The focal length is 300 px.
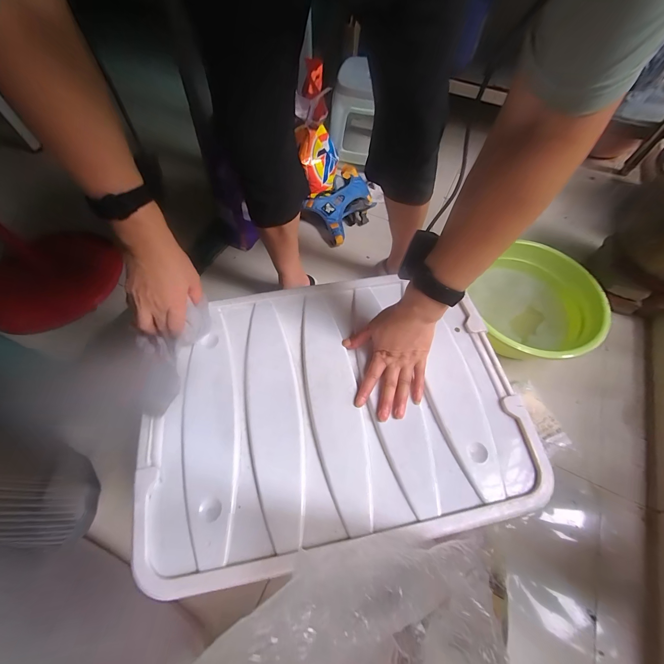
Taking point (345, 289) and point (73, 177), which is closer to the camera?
point (345, 289)

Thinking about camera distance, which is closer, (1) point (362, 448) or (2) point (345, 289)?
(1) point (362, 448)

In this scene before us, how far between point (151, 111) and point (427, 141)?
56.2 cm

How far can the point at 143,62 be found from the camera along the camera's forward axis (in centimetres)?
56.9

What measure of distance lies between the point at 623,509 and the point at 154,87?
126.8 cm

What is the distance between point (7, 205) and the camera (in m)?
1.05

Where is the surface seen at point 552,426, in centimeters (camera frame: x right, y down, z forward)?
(50.7, 21.7, 68.6)

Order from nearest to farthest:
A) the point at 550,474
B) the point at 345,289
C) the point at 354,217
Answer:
1. the point at 550,474
2. the point at 345,289
3. the point at 354,217

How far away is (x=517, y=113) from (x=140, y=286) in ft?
1.48

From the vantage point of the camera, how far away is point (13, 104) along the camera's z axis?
3.389 feet

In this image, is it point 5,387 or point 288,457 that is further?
point 5,387

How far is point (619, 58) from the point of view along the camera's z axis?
0.19m

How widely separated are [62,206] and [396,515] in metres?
1.56

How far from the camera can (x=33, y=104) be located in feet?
3.54

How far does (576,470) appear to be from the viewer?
2.162ft

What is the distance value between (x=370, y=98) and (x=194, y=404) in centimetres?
108.1

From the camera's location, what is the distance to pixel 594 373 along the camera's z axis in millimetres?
805

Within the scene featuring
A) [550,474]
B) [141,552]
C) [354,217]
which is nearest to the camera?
[141,552]

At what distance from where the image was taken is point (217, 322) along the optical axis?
498 mm

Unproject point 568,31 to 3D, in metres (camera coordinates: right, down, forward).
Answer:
(0.155, -0.197, 0.195)

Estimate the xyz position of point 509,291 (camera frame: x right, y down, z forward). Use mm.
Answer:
(518, -119, 868)

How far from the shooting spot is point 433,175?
64.0 centimetres

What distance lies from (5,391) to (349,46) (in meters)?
1.48
